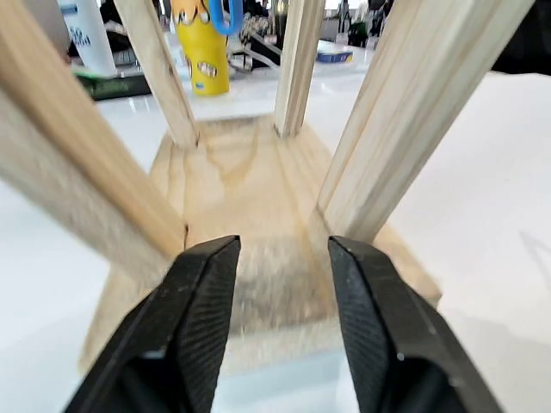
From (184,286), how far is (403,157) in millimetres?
74

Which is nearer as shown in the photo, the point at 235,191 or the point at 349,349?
the point at 349,349

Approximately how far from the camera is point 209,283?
0.225ft

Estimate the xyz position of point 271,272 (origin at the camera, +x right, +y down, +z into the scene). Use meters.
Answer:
(-0.004, 0.022, 0.121)

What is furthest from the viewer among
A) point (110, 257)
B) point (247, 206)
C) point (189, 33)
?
point (189, 33)

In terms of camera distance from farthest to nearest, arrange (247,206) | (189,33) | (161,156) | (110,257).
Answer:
1. (189,33)
2. (161,156)
3. (247,206)
4. (110,257)

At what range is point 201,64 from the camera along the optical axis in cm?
45.3

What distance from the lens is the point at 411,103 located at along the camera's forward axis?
2.87 inches

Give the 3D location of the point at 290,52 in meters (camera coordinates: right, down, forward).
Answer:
(0.008, -0.143, 0.217)

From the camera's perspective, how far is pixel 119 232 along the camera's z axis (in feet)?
0.281

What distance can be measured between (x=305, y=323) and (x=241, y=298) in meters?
0.029

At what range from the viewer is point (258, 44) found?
2.153 feet

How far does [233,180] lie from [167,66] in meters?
0.104

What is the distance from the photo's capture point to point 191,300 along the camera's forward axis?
60mm

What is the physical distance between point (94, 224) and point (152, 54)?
17.7 centimetres

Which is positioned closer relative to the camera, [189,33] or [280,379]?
[280,379]

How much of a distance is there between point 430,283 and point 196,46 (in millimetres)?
503

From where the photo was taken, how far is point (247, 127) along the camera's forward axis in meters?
0.276

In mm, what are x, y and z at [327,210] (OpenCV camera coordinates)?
(25, -8, 139)

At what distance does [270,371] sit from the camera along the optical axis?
0.112 m

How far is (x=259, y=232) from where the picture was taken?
14.5cm

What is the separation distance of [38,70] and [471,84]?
11.7cm

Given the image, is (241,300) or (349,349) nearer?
(349,349)
